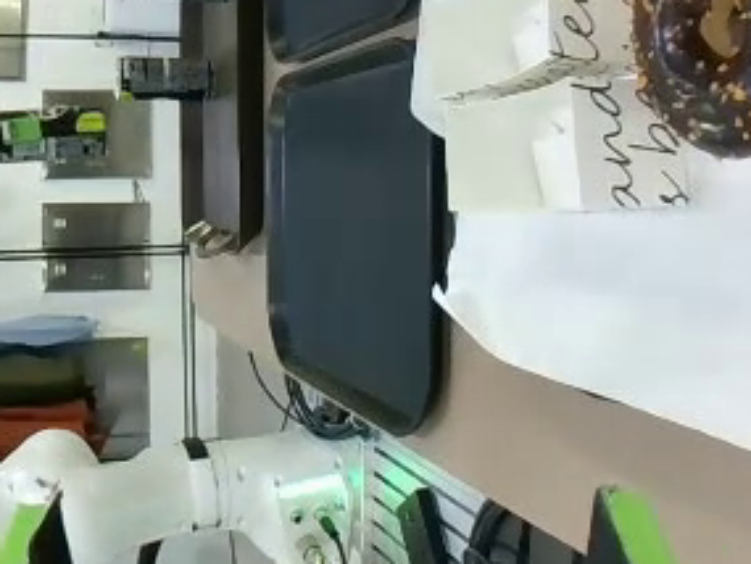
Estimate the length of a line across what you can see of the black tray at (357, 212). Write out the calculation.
Real size: about 26.3 cm
Edges: (353, 52), (359, 415)
Size in pixels = sqrt((359 - 353)^2 + (415 - 52)^2) = 363 px
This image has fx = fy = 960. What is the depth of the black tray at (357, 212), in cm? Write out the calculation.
Distance = focal length * real size / size in pixels = 960 * 26.3 / 363 = 69.6 cm
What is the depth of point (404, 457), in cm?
94.1
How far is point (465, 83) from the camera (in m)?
0.461
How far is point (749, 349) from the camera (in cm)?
31.3
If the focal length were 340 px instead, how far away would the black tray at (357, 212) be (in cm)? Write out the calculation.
Distance = focal length * real size / size in pixels = 340 * 26.3 / 363 = 24.6 cm
